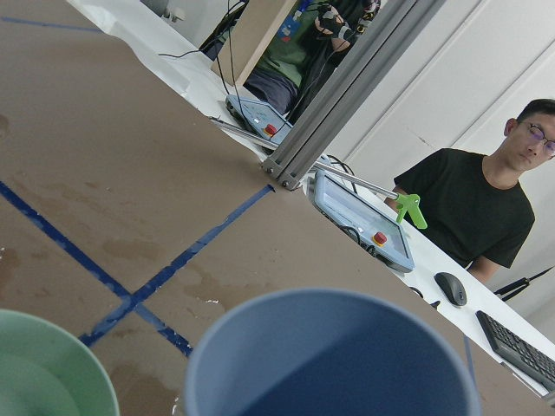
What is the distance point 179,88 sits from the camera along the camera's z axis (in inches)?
36.61

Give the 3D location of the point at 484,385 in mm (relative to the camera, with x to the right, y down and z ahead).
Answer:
(294, 256, 572)

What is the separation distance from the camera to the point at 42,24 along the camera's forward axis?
574mm

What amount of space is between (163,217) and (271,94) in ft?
3.824

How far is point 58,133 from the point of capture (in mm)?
415

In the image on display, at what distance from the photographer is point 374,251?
0.915 metres

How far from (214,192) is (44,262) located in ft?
0.801

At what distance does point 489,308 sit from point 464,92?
1500 millimetres

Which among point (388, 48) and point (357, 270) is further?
point (357, 270)

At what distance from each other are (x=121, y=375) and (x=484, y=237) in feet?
4.883

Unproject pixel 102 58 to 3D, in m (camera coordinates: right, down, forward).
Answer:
(-0.268, -0.226, 0.610)

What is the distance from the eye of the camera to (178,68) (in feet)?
3.564

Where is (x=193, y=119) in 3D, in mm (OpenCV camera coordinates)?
(-137, -141, 647)

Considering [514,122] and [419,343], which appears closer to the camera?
[419,343]

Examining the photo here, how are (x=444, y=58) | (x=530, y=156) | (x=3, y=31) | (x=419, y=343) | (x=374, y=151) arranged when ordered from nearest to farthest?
(x=419, y=343), (x=3, y=31), (x=530, y=156), (x=444, y=58), (x=374, y=151)

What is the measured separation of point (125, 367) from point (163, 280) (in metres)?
0.091

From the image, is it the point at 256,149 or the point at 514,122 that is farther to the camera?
the point at 514,122

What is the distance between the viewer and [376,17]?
0.535m

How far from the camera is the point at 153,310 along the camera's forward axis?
1.054 ft

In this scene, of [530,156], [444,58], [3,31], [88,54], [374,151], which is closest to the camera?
[3,31]

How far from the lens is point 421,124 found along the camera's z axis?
7.831ft

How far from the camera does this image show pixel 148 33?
116.4 cm

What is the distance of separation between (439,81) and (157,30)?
167.8cm
